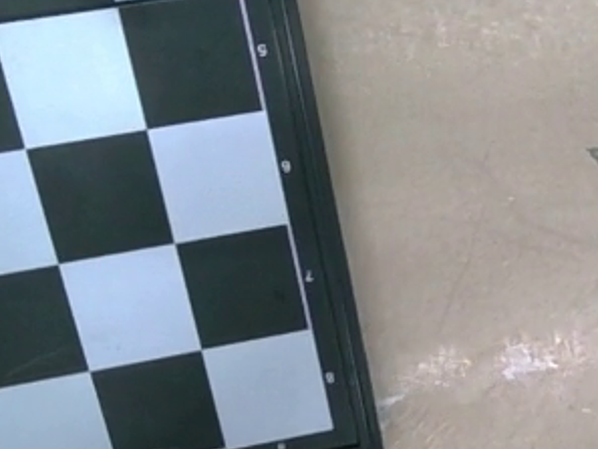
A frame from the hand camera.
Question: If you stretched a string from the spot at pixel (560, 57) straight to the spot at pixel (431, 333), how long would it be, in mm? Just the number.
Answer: 106

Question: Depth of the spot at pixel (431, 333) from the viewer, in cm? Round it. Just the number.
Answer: 31

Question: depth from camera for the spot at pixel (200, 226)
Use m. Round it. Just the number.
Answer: 0.29

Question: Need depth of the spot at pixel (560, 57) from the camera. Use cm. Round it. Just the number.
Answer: 29

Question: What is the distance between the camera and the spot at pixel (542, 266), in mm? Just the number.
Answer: 303

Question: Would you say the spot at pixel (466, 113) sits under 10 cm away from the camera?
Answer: No

